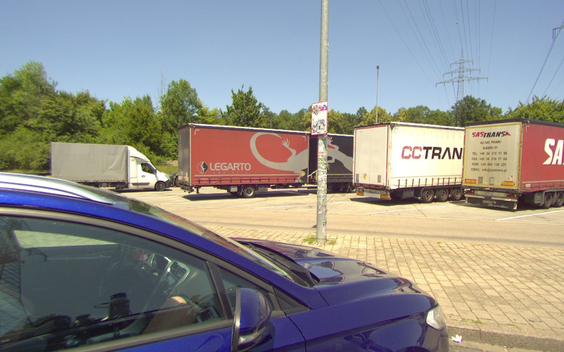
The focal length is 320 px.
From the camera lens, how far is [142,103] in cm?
4319

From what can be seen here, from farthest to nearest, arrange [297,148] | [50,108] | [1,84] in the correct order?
[1,84]
[50,108]
[297,148]

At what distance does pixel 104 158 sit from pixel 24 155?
12.6 m

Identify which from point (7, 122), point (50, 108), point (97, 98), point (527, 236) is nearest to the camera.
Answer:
point (527, 236)

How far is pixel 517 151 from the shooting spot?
46.7 ft

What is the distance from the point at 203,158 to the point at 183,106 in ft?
105

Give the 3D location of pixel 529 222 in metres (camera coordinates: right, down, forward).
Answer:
(8.42, 1.52, 11.12)

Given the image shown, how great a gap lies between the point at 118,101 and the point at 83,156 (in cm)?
2618

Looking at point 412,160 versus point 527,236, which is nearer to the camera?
point 527,236

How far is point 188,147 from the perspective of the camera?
56.6 feet

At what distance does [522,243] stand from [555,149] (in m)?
12.4

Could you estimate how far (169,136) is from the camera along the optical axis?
1612 inches

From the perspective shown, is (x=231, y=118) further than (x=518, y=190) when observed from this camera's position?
Yes

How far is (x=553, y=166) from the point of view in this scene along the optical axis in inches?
636

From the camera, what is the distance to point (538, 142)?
49.8ft

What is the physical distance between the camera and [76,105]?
36.1 metres

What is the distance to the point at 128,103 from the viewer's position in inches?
1491

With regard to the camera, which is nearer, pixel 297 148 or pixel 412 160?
pixel 412 160

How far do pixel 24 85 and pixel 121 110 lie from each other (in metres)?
10.7

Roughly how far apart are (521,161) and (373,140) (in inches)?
253

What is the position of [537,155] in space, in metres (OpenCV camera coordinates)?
(11.95, -0.93, 15.28)

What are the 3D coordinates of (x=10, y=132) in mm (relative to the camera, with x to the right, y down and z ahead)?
(-30939, -4764, 36799)

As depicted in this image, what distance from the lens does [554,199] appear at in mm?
16485
